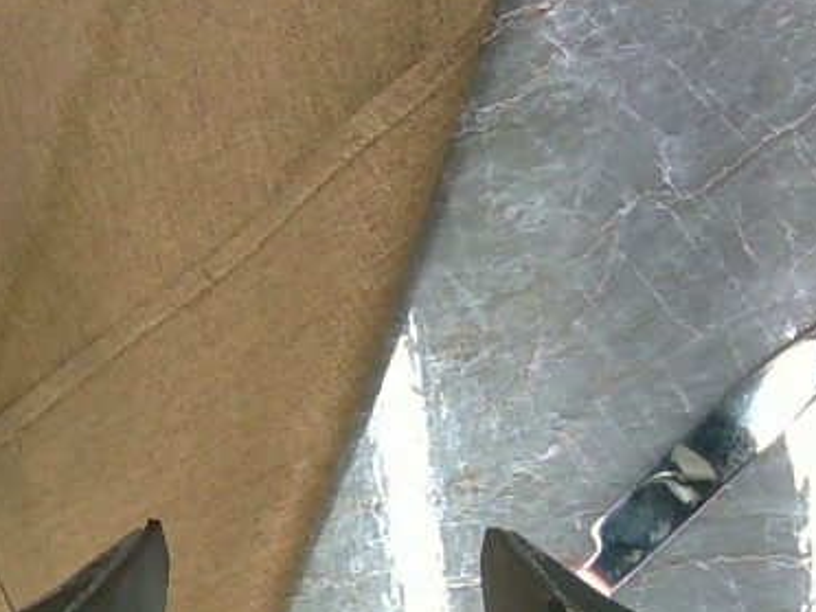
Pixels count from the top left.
[INFO] finger-to-brown cloth @ (38, 198) gap: 8.7 inches
